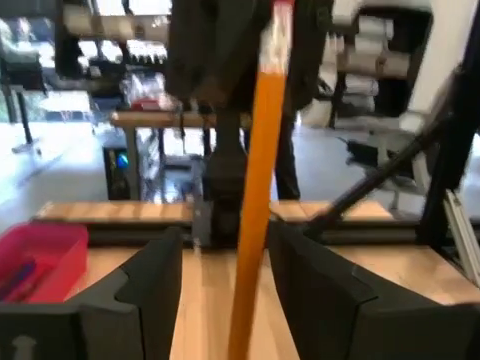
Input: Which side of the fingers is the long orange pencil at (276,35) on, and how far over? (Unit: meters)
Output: Right by 0.012 meters.
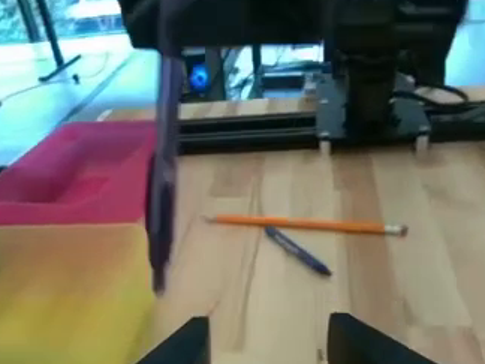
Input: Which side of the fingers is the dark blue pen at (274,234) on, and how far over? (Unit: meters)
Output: Right by 0.036 meters.
